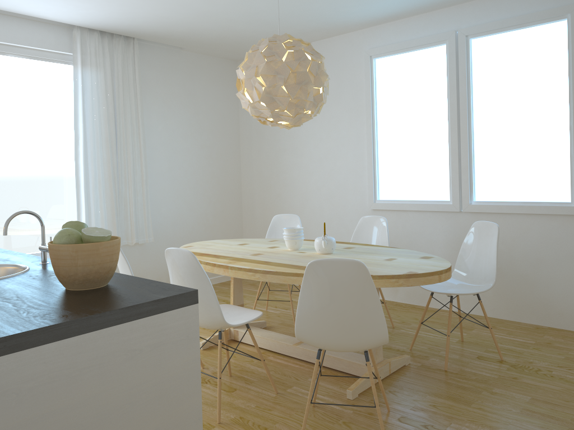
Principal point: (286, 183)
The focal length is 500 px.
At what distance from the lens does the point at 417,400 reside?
2.74m

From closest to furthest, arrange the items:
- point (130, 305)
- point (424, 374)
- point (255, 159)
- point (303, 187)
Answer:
point (130, 305), point (424, 374), point (303, 187), point (255, 159)

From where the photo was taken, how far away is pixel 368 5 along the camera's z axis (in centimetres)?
426

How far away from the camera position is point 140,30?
4.78 meters

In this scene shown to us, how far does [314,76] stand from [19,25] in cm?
280

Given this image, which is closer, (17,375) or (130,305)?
(17,375)

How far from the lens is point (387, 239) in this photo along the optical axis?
4.03 metres

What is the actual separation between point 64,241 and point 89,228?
0.08 m

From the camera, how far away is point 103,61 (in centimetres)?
479

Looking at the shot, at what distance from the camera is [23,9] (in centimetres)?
410

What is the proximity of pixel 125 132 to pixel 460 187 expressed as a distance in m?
3.24

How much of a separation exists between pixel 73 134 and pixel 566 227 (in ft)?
14.3

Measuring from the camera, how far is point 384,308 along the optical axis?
15.1 feet

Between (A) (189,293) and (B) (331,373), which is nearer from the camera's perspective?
(A) (189,293)

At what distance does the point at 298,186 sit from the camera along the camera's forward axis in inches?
220

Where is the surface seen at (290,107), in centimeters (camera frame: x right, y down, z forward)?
(2, -49, 318)

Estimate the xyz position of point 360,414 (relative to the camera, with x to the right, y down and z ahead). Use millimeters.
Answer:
(384, 1211, 2605)

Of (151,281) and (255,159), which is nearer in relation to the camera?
(151,281)

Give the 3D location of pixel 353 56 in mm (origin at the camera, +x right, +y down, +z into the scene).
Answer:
(677, -1300, 5054)

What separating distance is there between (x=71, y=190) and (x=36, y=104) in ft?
2.73

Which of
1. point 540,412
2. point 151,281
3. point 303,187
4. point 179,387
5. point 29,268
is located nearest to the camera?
point 179,387

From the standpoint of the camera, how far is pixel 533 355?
3.34 metres

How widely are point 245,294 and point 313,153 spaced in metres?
1.69
